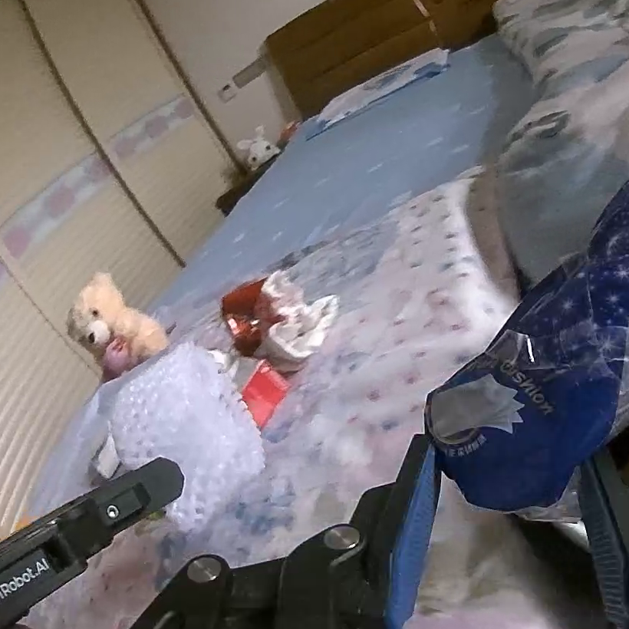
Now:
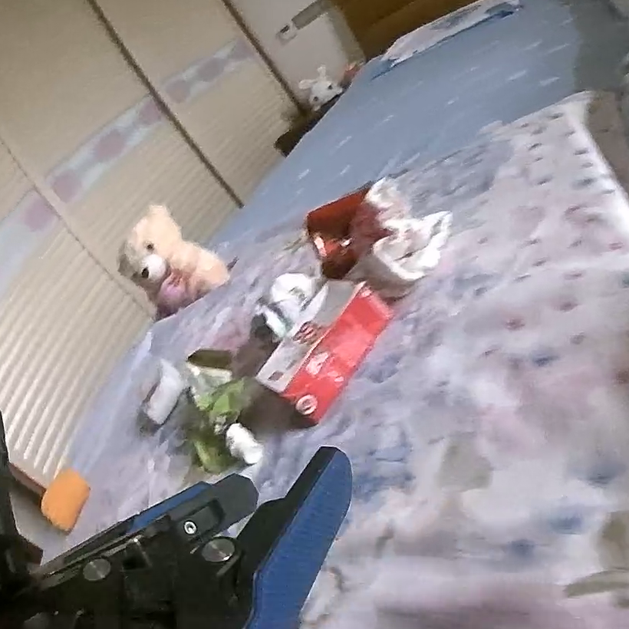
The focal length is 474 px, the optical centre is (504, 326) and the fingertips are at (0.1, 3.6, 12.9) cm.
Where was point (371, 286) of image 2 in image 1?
[270, 363]
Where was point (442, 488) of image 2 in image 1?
[312, 526]
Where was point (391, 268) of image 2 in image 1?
[284, 348]
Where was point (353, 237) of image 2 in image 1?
[258, 319]
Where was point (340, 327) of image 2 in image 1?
[246, 397]
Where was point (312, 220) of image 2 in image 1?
[225, 303]
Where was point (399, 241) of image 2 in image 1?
[290, 325]
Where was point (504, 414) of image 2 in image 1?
[358, 469]
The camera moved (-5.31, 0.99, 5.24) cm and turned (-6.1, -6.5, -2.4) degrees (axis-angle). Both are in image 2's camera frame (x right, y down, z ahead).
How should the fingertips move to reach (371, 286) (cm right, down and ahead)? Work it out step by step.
Same point in image 1: (270, 363)
Lens distortion: too large to triangulate
Estimated depth ≈ 29.9 cm
Right of the camera ≈ -8.7 cm
Down from the camera ≈ -2.6 cm
From the fingertips = (right, down, depth) - fingertips = (-8.7, -2.6, 29.9) - (0.1, 3.6, 12.9) = (-8.8, -6.2, 17.0) cm
Would closing now pinch that exact spot? no
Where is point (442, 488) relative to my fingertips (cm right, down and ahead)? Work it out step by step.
Same point in image 1: (312, 526)
Lens distortion: too large to triangulate
Estimated depth ≈ 18.7 cm
Right of the camera ≈ -2.6 cm
Down from the camera ≈ 6.7 cm
From the fingertips = (right, down, depth) - fingertips = (-2.6, 6.7, 18.7) - (0.1, 3.6, 12.9) = (-2.7, 3.1, 5.8) cm
Would closing now pinch that exact spot? no
